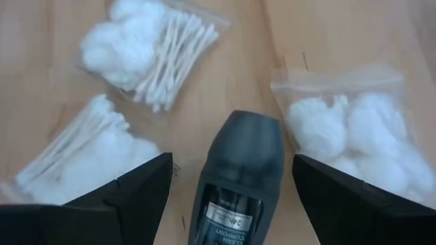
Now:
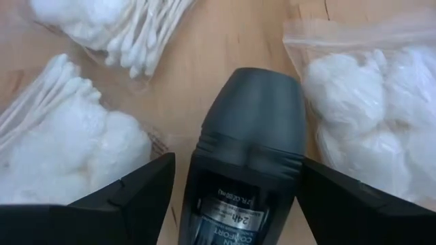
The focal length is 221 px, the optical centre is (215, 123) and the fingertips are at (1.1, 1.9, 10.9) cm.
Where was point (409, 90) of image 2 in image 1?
[364, 127]
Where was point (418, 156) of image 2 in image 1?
[370, 177]
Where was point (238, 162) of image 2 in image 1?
[234, 178]
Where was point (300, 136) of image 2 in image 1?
[279, 161]
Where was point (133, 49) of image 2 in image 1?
[156, 90]
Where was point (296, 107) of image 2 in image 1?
[277, 140]
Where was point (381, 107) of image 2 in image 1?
[343, 140]
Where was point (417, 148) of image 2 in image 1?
[369, 170]
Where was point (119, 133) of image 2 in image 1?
[144, 155]
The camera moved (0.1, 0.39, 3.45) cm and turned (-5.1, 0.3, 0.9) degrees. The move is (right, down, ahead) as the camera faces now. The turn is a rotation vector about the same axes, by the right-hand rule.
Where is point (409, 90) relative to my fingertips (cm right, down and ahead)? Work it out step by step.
Match in image 1: (364, 127)
Lens distortion: small
Corrected for the turn = (364, 127) rotated by (5.1, -0.3, -0.9) degrees = (363, 105)
Shift in x = 363 - 409 = -46 px
Pixels from centre = 363 - 215 = 148 px
Depth = (focal length * move right - pixels from centre * move ahead) / shift = (221 * 0.1 - 148 * 3.45) / (-46) = (22.1 - 510.6) / (-46) = -488.5 / (-46) = 10.6 cm
Right of the camera = (x - centre x) * depth / focal length = (409 - 215) * 10.6 / 221 = 9.3 cm
Down from the camera = (y - centre y) * depth / focal length = (90 - 123) * 10.6 / 221 = -1.6 cm
From the fingertips = (right, down, depth) - fingertips = (9.3, -1.6, 10.6) - (1.1, 1.9, 10.9) = (8.2, -3.5, -0.3) cm
If I closed now, would that point be between the fingertips? no
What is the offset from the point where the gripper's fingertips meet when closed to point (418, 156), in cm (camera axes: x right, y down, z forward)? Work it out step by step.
Match in image 1: (370, 177)
Lens distortion: small
Corrected for the turn = (370, 177) rotated by (5.1, -0.3, -0.9) degrees = (366, 154)
Shift in x = 366 - 418 = -52 px
Pixels from centre = 366 - 215 = 151 px
Depth = (focal length * move right - pixels from centre * move ahead) / shift = (221 * 0.1 - 151 * 3.45) / (-52) = (22.1 - 520.95) / (-52) = -498.85 / (-52) = 9.6 cm
Right of the camera = (x - centre x) * depth / focal length = (418 - 215) * 9.6 / 221 = 8.8 cm
Down from the camera = (y - centre y) * depth / focal length = (156 - 123) * 9.6 / 221 = 1.4 cm
From the fingertips = (right, down, depth) - fingertips = (8.8, 1.4, 9.6) - (1.1, 1.9, 10.9) = (7.7, -0.5, -1.3) cm
If I closed now, would that point be between the fingertips? no
